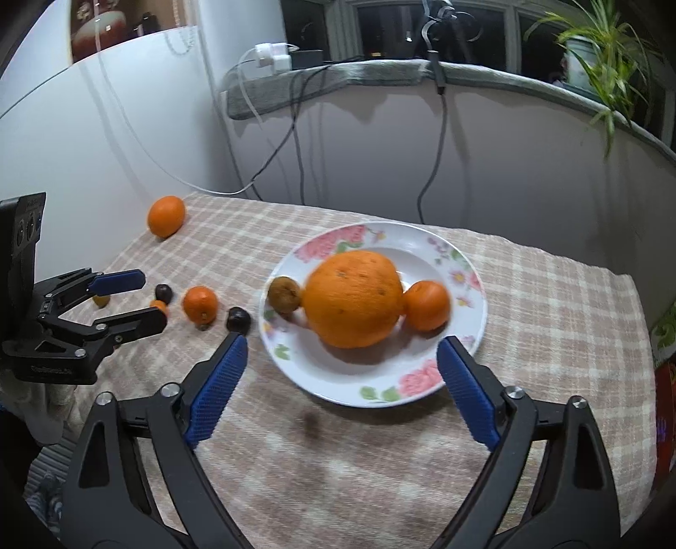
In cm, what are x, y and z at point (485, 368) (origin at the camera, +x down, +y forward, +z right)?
(3.8, 8.1, 5.4)

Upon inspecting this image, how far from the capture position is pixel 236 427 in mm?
154

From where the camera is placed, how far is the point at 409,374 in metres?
0.155

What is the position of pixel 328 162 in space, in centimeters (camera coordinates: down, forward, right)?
(-20.3, 47.7, -2.3)

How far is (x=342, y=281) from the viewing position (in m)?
0.165

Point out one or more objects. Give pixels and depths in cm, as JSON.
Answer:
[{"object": "flowered plate", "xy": [423, 389], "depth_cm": 13.7}, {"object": "brown fruit", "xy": [285, 294], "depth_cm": 18.8}, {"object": "small mandarin", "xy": [427, 304], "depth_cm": 17.2}]

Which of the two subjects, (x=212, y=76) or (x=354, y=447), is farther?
(x=212, y=76)

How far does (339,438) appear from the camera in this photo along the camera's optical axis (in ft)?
0.478

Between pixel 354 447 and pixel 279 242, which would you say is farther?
pixel 279 242

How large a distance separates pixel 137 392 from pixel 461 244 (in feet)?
1.226

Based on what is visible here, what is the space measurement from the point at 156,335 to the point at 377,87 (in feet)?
1.481

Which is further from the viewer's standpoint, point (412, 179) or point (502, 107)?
point (412, 179)

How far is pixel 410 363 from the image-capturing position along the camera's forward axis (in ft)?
0.543

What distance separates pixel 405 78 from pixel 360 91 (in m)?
0.081

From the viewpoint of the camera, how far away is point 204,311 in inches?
8.57

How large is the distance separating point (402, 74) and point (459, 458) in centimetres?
44.2

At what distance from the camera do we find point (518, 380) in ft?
0.492

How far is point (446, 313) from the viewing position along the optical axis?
0.176 meters
